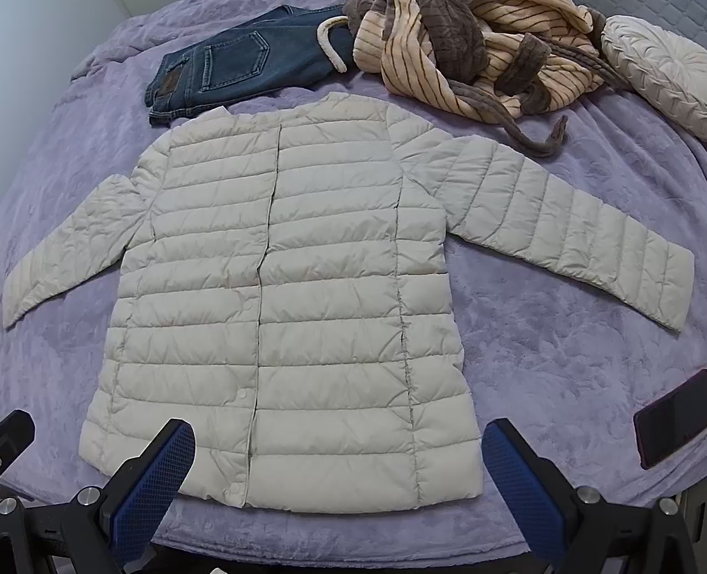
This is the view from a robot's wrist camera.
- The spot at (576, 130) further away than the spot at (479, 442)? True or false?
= true
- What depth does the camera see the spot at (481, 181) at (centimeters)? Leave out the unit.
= 38.3
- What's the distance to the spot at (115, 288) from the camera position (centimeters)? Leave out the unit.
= 39.9
